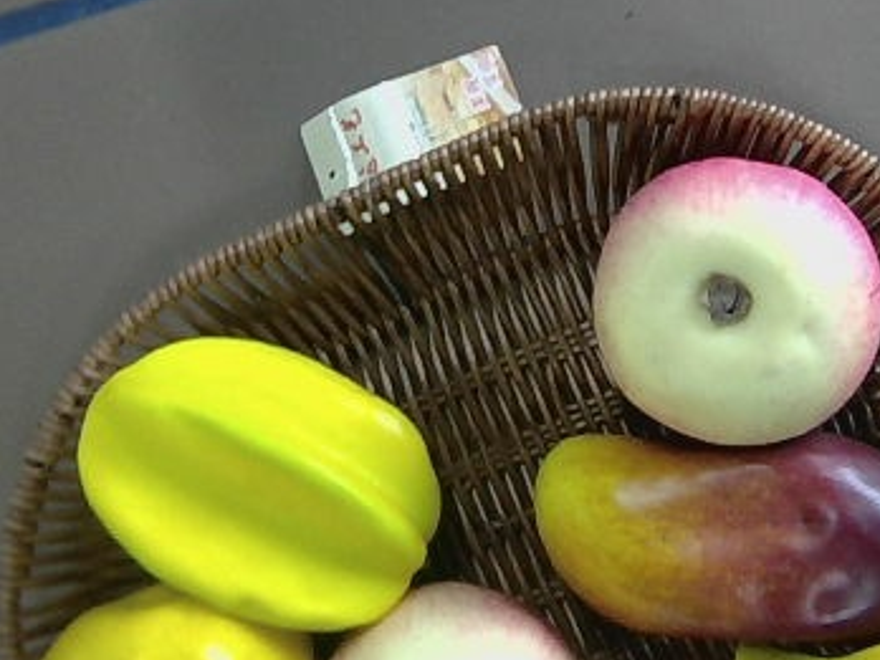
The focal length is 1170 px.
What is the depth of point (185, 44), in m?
0.399
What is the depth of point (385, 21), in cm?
39.9
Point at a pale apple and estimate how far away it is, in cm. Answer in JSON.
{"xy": [737, 281], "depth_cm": 30.5}
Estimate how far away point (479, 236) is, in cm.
37.3
